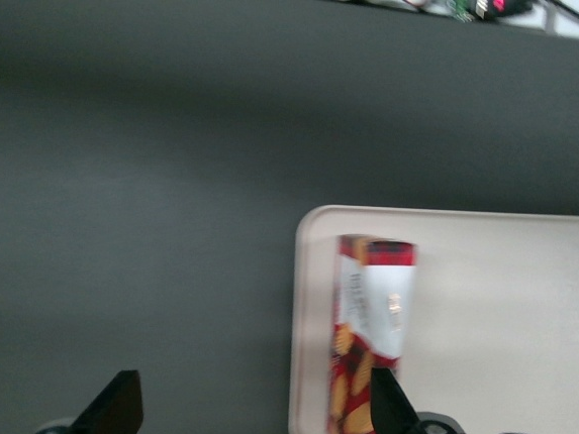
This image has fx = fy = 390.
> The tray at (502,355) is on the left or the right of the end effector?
right
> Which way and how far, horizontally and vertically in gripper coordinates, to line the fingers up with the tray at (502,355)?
25.6 cm to the right, then 11.0 cm down
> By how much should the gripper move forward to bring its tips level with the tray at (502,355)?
24.8 cm
